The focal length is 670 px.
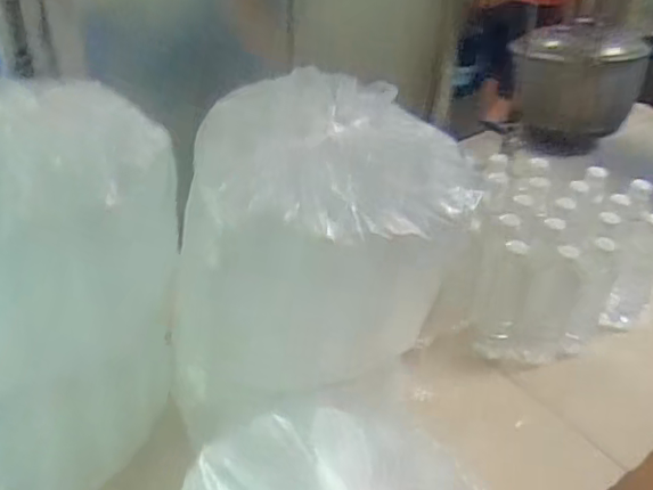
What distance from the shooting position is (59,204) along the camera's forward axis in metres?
0.516

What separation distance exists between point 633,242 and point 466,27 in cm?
168.8

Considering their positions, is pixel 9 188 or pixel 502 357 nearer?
pixel 9 188

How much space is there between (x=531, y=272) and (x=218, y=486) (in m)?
0.491

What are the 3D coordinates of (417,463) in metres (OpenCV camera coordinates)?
(0.074, 0.178, 0.552)

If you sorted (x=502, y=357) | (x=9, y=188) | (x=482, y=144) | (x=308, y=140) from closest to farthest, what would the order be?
(x=9, y=188), (x=308, y=140), (x=502, y=357), (x=482, y=144)

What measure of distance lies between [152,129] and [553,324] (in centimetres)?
56.4

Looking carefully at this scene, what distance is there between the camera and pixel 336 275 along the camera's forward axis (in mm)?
556

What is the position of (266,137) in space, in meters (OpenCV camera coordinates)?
(-0.050, -0.090, 0.560)

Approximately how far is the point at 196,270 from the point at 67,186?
120mm

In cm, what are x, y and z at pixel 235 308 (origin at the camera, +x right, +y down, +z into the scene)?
(-7.7, 5.4, 56.9)

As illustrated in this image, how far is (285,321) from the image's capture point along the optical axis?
582 mm

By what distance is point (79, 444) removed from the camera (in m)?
0.627

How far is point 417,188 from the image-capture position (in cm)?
55.7

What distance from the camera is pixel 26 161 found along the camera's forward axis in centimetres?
50.9

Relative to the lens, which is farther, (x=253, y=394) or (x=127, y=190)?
(x=253, y=394)

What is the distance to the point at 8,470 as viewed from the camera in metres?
0.631

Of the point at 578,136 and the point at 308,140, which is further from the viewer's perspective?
the point at 578,136

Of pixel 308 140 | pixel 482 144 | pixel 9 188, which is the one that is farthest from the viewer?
pixel 482 144

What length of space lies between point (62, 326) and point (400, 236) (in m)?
0.292

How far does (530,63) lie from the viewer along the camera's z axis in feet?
4.314

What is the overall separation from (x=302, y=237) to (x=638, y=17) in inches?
73.76

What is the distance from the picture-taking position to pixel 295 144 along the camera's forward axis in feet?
1.841
